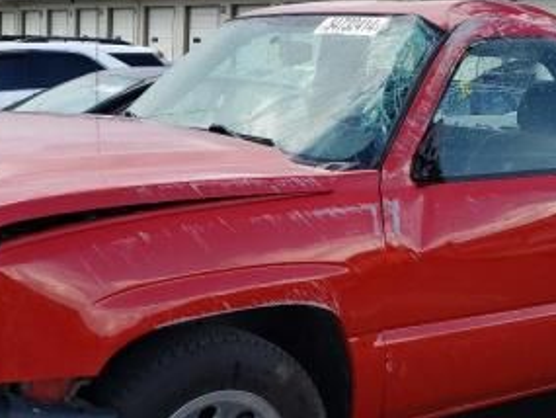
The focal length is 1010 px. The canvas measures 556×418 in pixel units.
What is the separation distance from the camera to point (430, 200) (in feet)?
11.3

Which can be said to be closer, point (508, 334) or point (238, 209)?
point (238, 209)

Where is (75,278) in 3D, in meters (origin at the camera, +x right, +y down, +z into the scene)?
(-0.55, 0.19, 2.76)

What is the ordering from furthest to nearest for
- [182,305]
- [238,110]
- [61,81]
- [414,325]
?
[61,81]
[238,110]
[414,325]
[182,305]

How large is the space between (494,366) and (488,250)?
452 millimetres

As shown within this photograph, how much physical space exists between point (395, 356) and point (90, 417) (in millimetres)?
1099

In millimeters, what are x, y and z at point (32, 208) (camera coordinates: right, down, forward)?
(-651, 0, 2716)

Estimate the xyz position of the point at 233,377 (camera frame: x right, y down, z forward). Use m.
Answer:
(-0.14, 0.51, 3.04)

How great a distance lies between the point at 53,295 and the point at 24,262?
0.12 metres

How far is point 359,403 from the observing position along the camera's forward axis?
3388mm

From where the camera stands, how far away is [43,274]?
273cm

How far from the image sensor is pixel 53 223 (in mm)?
2802

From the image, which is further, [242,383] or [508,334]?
[508,334]

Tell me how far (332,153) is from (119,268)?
96 cm

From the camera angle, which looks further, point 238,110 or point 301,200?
point 238,110

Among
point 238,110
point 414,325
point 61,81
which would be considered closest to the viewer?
point 414,325

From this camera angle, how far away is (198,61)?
185 inches

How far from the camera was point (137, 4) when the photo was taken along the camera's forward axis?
32.4 m

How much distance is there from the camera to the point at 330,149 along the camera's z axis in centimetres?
347

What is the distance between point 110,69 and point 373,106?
7.68 m

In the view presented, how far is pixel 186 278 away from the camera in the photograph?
9.51 ft

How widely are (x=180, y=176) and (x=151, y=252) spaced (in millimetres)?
287

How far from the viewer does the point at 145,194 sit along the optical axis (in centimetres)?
289
